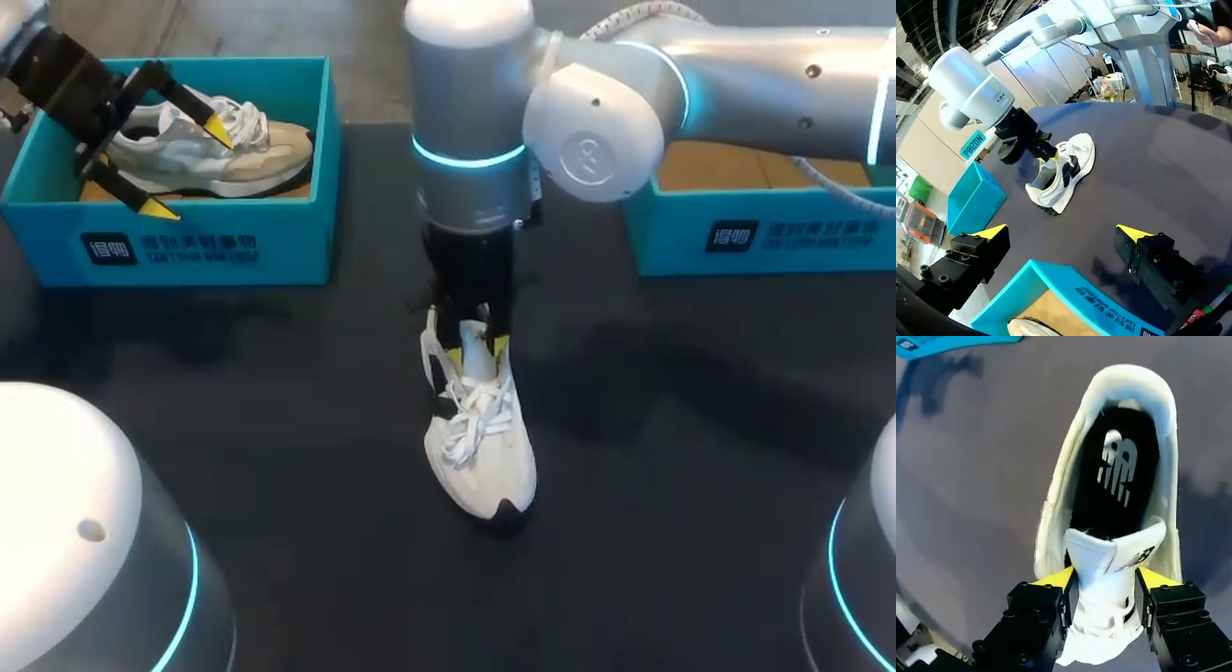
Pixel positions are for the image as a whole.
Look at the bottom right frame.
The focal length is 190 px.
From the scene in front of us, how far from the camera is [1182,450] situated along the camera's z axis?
167 mm

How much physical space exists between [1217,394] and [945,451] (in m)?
0.36

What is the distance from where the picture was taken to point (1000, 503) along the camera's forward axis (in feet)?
0.73

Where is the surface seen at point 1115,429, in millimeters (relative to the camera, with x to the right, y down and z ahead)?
(39, -59, 140)

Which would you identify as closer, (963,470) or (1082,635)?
(1082,635)

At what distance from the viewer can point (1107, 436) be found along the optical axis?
0.14 meters

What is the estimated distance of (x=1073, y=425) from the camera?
10.7 cm

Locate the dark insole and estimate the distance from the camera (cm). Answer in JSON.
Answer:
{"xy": [1113, 478], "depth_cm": 14.9}

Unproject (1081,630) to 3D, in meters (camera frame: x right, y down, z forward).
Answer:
(0.009, 0.106, 0.137)

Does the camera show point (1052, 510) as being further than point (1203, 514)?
No

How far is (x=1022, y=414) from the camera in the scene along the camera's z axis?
201 millimetres

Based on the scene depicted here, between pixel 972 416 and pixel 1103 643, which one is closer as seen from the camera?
pixel 1103 643

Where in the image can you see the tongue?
(1109, 565)

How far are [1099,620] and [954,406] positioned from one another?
12.17 inches

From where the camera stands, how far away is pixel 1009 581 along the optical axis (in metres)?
0.24

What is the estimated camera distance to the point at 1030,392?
0.20 meters

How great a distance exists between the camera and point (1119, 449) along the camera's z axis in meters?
0.14

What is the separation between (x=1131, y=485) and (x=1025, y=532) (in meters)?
0.13

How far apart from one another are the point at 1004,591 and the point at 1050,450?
7.74 inches
